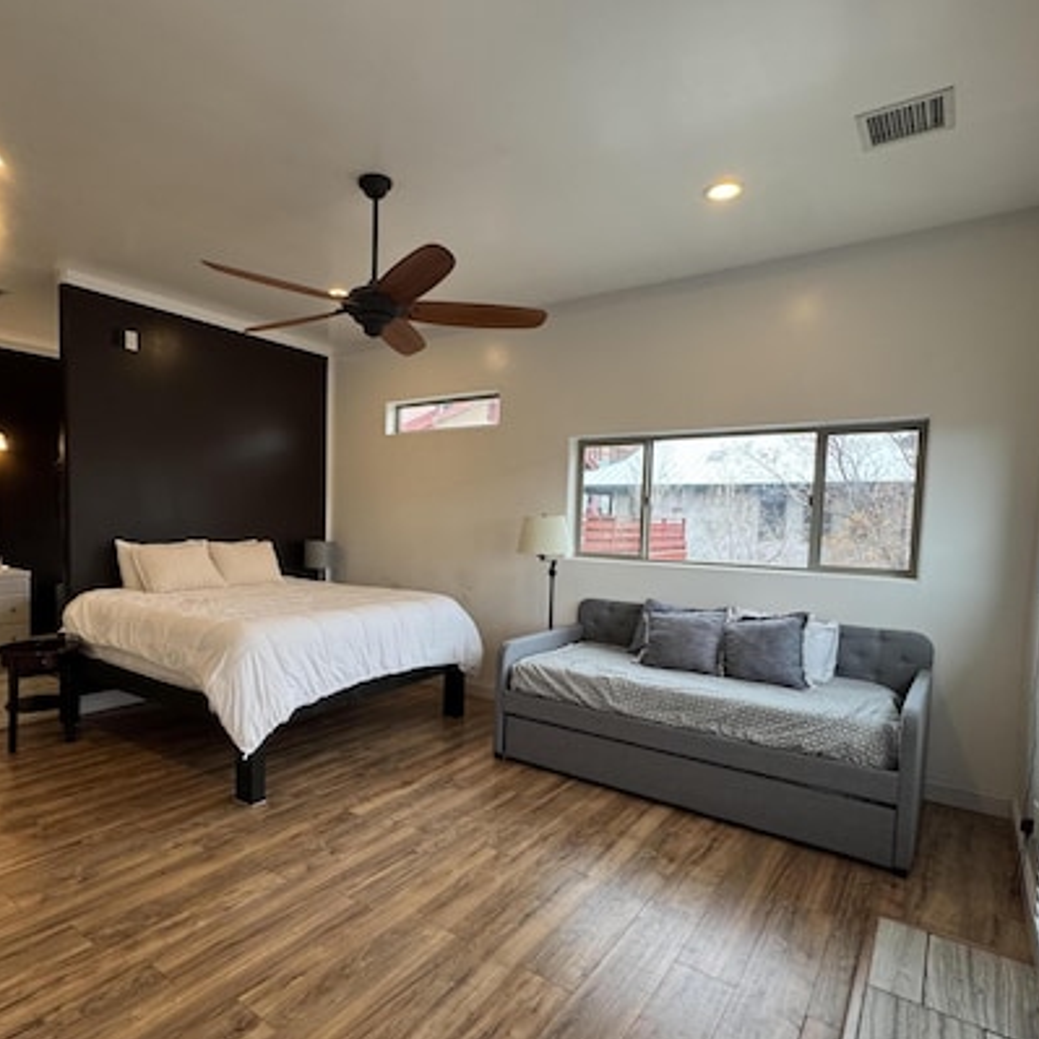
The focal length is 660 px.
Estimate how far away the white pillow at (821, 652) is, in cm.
352.0
